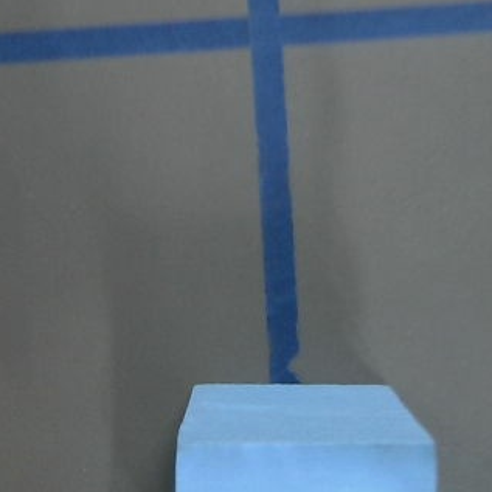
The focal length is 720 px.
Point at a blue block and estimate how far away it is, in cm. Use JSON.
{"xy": [270, 457], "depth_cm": 16.0}
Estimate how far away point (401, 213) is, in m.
0.223
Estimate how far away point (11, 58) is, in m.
0.226
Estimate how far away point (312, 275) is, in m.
0.222
